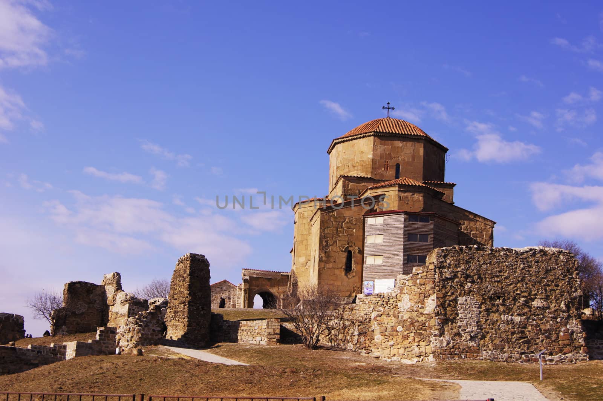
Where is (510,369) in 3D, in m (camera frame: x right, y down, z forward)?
(6.24, 5.04, 21.77)

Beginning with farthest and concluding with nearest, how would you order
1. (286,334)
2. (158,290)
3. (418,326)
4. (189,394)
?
1. (158,290)
2. (286,334)
3. (418,326)
4. (189,394)

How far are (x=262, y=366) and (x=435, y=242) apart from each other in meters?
17.6

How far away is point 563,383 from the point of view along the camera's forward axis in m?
18.8

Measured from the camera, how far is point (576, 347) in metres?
23.4

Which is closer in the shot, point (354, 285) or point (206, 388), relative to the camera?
point (206, 388)

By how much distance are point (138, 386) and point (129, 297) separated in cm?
937

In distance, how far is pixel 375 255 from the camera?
37312 millimetres

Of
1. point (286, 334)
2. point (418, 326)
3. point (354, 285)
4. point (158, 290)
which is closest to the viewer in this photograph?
point (418, 326)

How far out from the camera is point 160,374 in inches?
807

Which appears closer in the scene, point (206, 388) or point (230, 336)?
point (206, 388)

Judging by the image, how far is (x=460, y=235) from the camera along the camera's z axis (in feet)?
133

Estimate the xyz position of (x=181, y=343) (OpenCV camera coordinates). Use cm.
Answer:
(-432, 514, 2627)

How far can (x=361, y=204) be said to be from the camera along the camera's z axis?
40.4 m

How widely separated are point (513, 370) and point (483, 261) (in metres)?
4.05

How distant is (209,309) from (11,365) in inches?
308

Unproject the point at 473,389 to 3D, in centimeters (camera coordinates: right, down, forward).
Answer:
(428, 470, 1811)

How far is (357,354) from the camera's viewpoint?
82.4 ft

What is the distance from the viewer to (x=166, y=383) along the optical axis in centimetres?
1958

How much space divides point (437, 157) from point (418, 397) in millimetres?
30111

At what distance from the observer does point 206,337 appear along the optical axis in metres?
27.3

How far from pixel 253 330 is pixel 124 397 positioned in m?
9.83

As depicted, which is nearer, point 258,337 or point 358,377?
point 358,377
